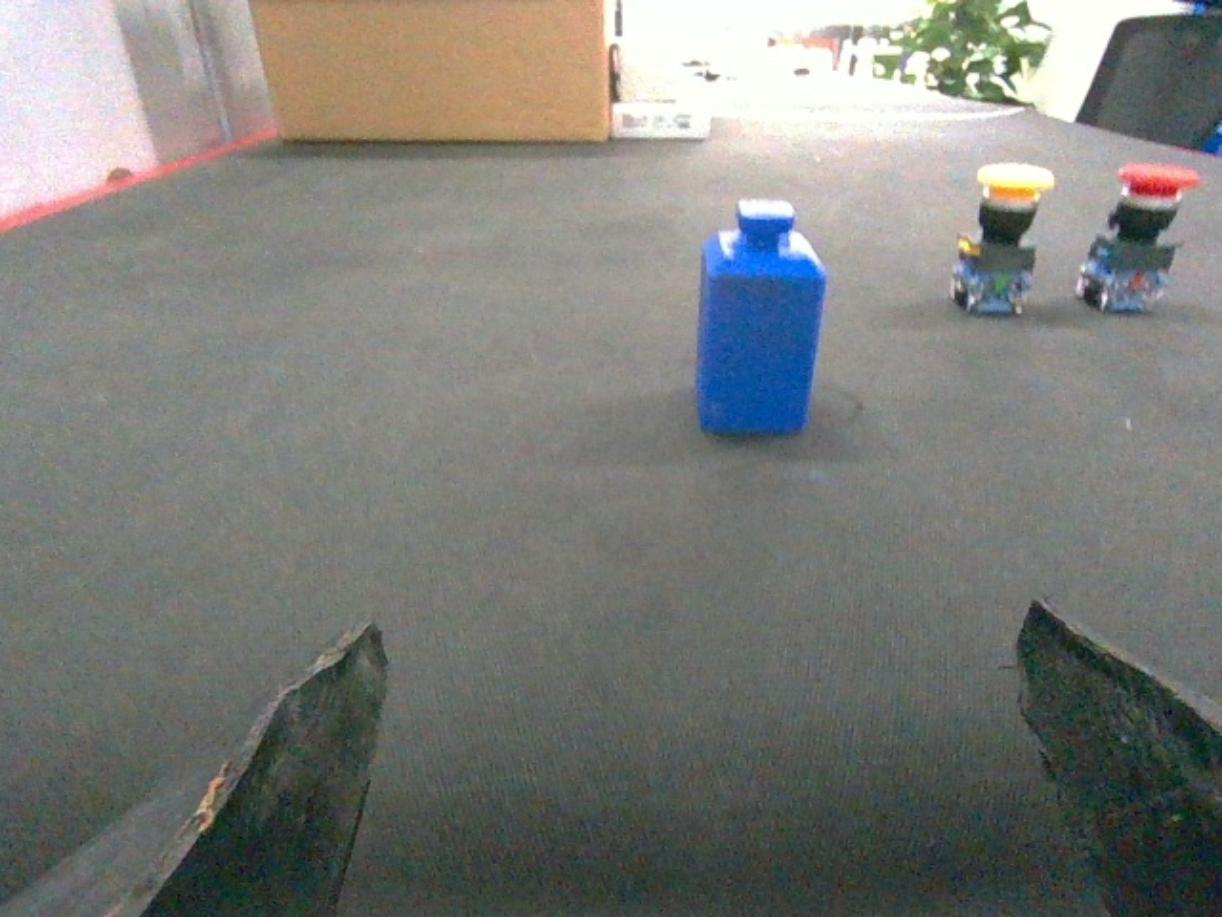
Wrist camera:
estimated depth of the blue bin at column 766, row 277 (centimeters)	29.7
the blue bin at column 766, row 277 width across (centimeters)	4.8
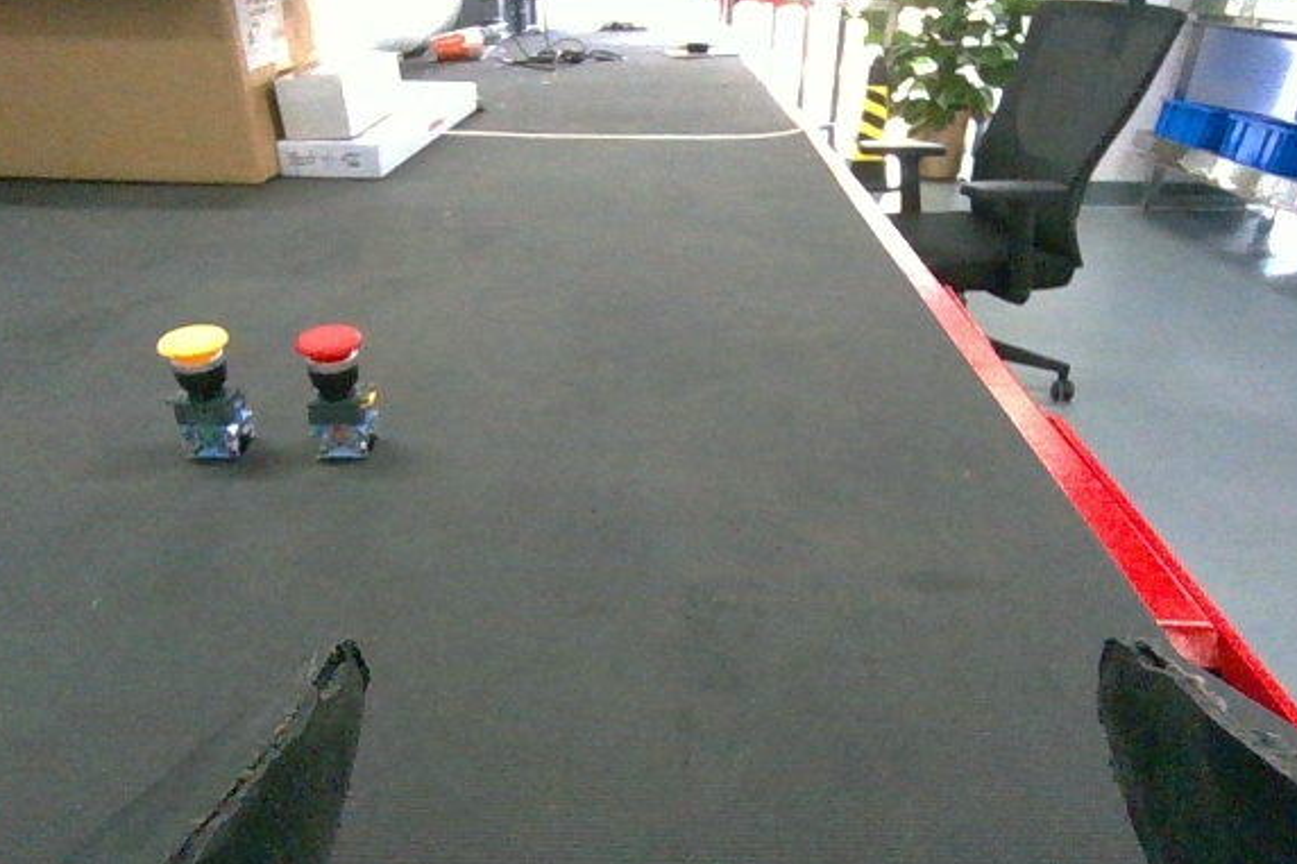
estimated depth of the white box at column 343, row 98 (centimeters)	115.9
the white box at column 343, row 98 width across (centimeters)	9.3
